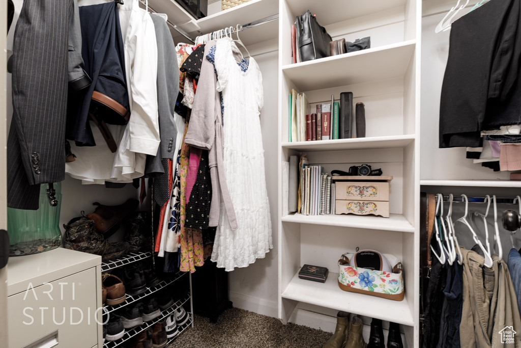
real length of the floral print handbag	0.3 metres.
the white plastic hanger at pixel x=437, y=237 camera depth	1.2 metres.
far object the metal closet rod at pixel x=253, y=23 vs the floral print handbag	The metal closet rod.
